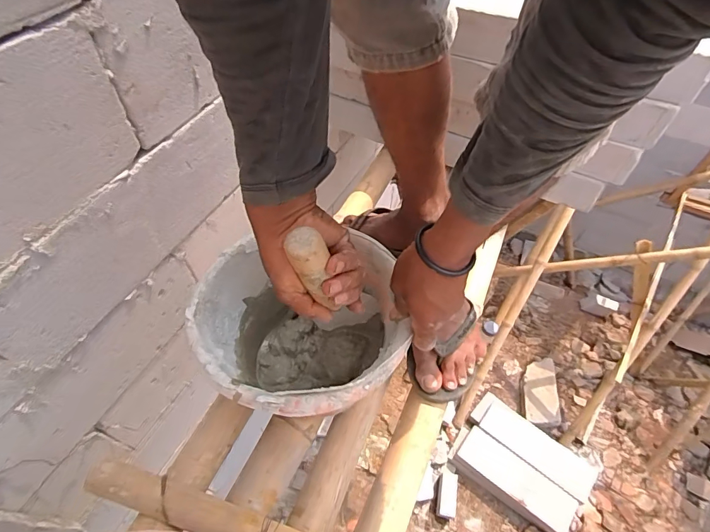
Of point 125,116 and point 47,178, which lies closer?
point 47,178

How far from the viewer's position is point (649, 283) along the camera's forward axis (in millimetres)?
2441

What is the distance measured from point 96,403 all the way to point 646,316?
2749 mm

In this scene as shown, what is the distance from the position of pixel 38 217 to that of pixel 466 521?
2644mm

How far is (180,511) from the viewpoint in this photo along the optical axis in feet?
1.59

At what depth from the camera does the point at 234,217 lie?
0.84 meters

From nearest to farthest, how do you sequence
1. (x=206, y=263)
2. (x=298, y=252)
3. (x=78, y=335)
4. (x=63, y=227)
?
(x=298, y=252)
(x=63, y=227)
(x=78, y=335)
(x=206, y=263)

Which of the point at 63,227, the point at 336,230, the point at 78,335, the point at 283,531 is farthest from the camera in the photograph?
the point at 78,335

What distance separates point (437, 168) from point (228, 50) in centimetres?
38.8

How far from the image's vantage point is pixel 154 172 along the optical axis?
24.85 inches

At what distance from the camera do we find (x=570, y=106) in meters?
0.27

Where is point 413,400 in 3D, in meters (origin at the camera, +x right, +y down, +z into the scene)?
(0.080, 0.189, 0.583)

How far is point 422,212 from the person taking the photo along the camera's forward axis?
0.65 metres

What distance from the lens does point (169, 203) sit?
69.0cm

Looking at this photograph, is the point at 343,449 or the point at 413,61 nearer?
the point at 413,61

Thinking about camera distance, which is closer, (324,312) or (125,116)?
(324,312)

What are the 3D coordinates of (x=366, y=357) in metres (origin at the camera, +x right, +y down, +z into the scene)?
(0.013, 0.115, 0.518)

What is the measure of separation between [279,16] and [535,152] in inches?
7.71

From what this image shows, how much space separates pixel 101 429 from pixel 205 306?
0.53m

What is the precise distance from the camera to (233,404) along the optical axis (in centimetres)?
56.6

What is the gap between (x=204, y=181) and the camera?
0.74 metres

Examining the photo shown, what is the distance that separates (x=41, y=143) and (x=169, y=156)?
0.20 metres

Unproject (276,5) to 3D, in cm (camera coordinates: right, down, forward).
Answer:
(-4.9, -16.1, 25.3)
